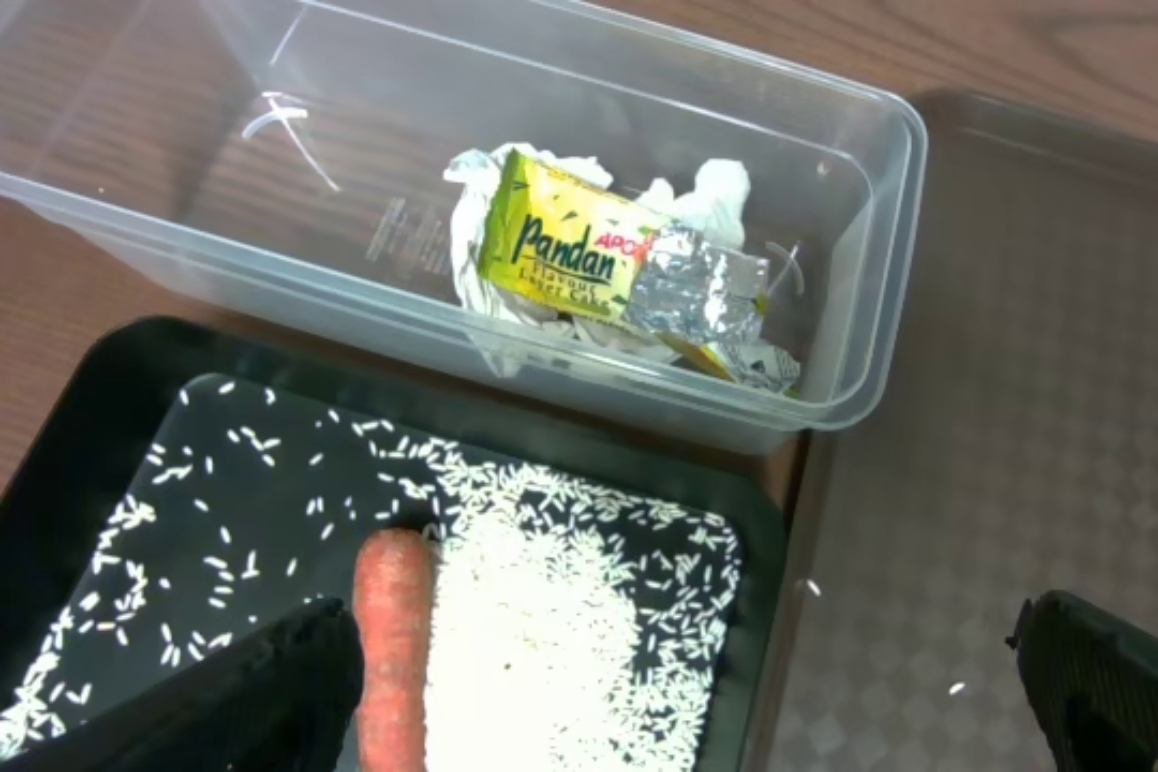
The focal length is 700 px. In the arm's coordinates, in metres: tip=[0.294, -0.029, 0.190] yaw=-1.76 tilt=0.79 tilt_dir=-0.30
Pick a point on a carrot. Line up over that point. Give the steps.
Carrot: pixel (391, 642)
Spot straight below the gripper: (626, 629)
Gap right in the picture ≈ -0.085 m
Gap up in the picture ≈ -0.005 m
Picture right, in the arm's axes = (cos(yaw), sin(yaw)) = (cos(-1.76), sin(-1.76)) = (-0.188, -0.982)
Picture up, in the arm's axes = (-sin(yaw), cos(yaw)) = (0.982, -0.188)
Move = gap right × picture right + gap up × picture up = -0.085 × (-0.188, -0.982) + (-0.005) × (0.982, -0.188) = (0.011, 0.084) m
New position = tip + move = (0.294, -0.029) + (0.011, 0.084) = (0.305, 0.055) m
Length of the move = √(0.011² + 0.084²) = 0.085 m
Lined up before the move (within 0.02 m)? 0.085 ≥ 0.02, so no
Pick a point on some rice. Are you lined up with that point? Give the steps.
Rice: pixel (562, 642)
Spot straight below the gripper: (626, 629)
Gap right in the picture ≈ -0.025 m
Gap up in the picture ≈ -0.005 m
Picture right, in the arm's axes = (cos(yaw), sin(yaw)) = (cos(-1.76), sin(-1.76)) = (-0.188, -0.982)
Picture up, in the arm's axes = (-sin(yaw), cos(yaw)) = (0.982, -0.188)
Move = gap right × picture right + gap up × picture up = -0.025 × (-0.188, -0.982) + (-0.005) × (0.982, -0.188) = (0.000, 0.025) m
New position = tip + move = (0.294, -0.029) + (0.000, 0.025) = (0.294, -0.004) m
Length of the move = √(0.000² + 0.025²) = 0.025 m
Lined up (within 0.02 m)? 0.025 ≥ 0.02, so no
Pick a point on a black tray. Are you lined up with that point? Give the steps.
Black tray: pixel (121, 429)
Spot straight below the gripper: (626, 629)
Gap right in the picture ≈ -0.202 m
Gap up in the picture ≈ 0.071 m
Picture right, in the arm's axes = (cos(yaw), sin(yaw)) = (cos(-1.76), sin(-1.76)) = (-0.188, -0.982)
Picture up, in the arm's axes = (-sin(yaw), cos(yaw)) = (0.982, -0.188)
Move = gap right × picture right + gap up × picture up = -0.202 × (-0.188, -0.982) + 0.071 × (0.982, -0.188) = (0.108, 0.185) m
New position = tip + move = (0.294, -0.029) + (0.108, 0.185) = (0.402, 0.156) m
Length of the move = √(0.108² + 0.185²) = 0.214 m
Lined up (within 0.02 m)? 0.214 ≥ 0.02, so no
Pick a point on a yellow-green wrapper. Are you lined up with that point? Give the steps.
Yellow-green wrapper: pixel (562, 245)
Spot straight below the gripper: (626, 629)
Gap right in the picture ≈ -0.032 m
Gap up in the picture ≈ 0.145 m
Picture right, in the arm's axes = (cos(yaw), sin(yaw)) = (cos(-1.76), sin(-1.76)) = (-0.188, -0.982)
Picture up, in the arm's axes = (-sin(yaw), cos(yaw)) = (0.982, -0.188)
Move = gap right × picture right + gap up × picture up = -0.032 × (-0.188, -0.982) + 0.145 × (0.982, -0.188) = (0.148, 0.004) m
New position = tip + move = (0.294, -0.029) + (0.148, 0.004) = (0.442, -0.025) m
Length of the move = √(0.148² + 0.004²) = 0.148 m
Lined up (within 0.02 m)? 0.148 ≥ 0.02, so no
